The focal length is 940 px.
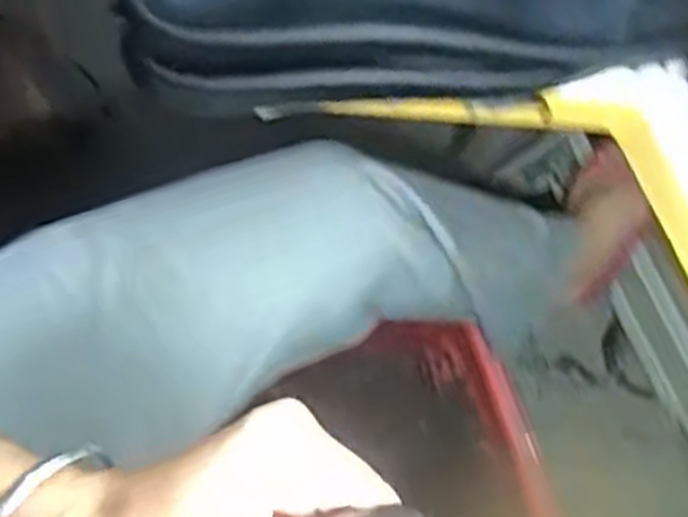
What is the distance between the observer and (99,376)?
0.55 m

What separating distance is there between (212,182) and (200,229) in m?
0.03

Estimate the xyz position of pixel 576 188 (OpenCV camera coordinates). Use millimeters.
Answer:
(231, -70, 940)

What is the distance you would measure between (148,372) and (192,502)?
27.2 centimetres

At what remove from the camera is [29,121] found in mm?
1039

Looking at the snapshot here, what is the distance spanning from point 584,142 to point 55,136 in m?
0.58

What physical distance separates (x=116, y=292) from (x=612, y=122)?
11.25 inches

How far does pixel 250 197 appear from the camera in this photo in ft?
1.88

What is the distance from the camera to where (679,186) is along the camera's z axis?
0.48 m

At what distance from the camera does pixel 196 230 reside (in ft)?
1.83

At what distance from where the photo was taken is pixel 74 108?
1.05 m

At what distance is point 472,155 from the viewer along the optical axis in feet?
3.29

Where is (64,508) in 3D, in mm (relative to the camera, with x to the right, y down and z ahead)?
(-93, 83, 314)

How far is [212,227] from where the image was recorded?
0.56m

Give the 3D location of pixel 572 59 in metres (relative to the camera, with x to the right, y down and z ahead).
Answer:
(0.107, -0.094, 0.443)

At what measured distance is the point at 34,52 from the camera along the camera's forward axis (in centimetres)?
98.4

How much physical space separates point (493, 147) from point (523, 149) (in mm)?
31
